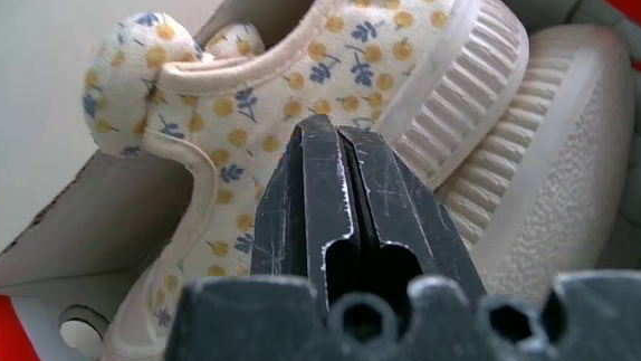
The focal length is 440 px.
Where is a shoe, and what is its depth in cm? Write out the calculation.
Position in the image: (533, 199)
Edges: (495, 127), (618, 203)
Size in pixels = sqrt((618 - 495)**2 + (203 - 127)**2) = 145 px
Physical size ~ 4.0 cm
Depth = focal length * physical size / size in pixels = 440 * 4.0 / 145 = 12.1 cm
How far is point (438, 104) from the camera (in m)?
0.116
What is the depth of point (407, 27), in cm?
12.0
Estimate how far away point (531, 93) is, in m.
0.121
